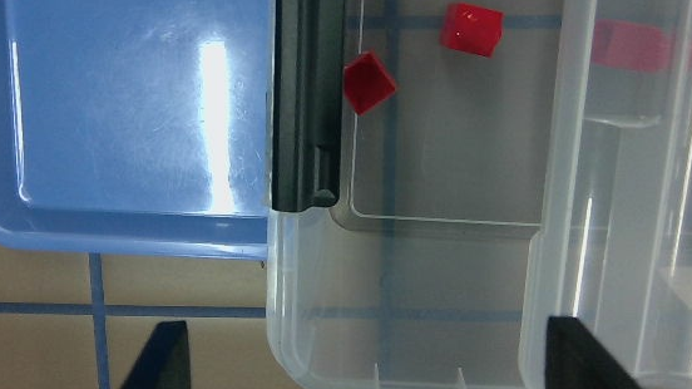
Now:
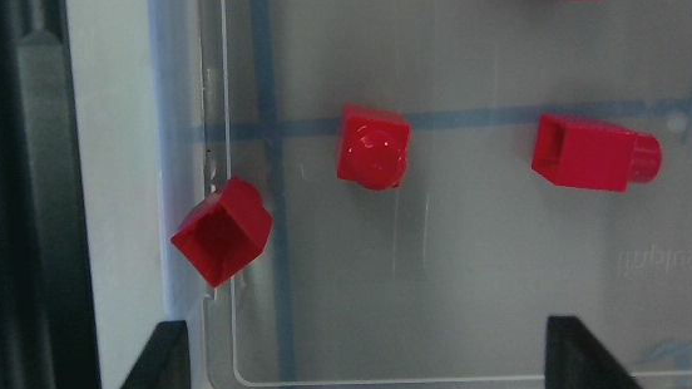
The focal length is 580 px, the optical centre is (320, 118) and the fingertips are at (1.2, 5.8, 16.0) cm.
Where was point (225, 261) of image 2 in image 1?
[364, 99]
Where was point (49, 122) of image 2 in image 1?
out of view
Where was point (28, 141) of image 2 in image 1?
out of view
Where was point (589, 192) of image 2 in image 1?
[626, 72]
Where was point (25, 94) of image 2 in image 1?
out of view
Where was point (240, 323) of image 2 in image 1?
[357, 164]
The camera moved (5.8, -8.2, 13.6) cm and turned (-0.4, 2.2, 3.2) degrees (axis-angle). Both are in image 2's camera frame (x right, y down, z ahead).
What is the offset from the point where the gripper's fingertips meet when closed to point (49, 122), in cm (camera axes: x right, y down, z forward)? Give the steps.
In image 1: out of view, so can't triangulate
Depth by eye ≈ 14.8 cm
Right of the camera = (x - centre x) × depth / focal length = (49 - 320) × 14.8 / 580 = -6.9 cm
Down from the camera = (y - centre y) × depth / focal length = (122 - 118) × 14.8 / 580 = 0.1 cm
From the fingertips = (right, down, depth) - fingertips = (-6.9, 0.1, 14.8) - (1.2, 5.8, 16.0) = (-8.1, -5.7, -1.2) cm
Would the fingertips close on that exact spot? no
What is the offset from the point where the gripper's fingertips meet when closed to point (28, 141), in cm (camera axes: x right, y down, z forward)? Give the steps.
In image 1: out of view, so can't triangulate
Depth by eye ≈ 14.7 cm
Right of the camera = (x - centre x) × depth / focal length = (28 - 320) × 14.7 / 580 = -7.4 cm
Down from the camera = (y - centre y) × depth / focal length = (141 - 118) × 14.7 / 580 = 0.6 cm
From the fingertips = (right, down, depth) - fingertips = (-7.4, 0.6, 14.7) - (1.2, 5.8, 16.0) = (-8.6, -5.2, -1.3) cm
Would the fingertips close on that exact spot? no
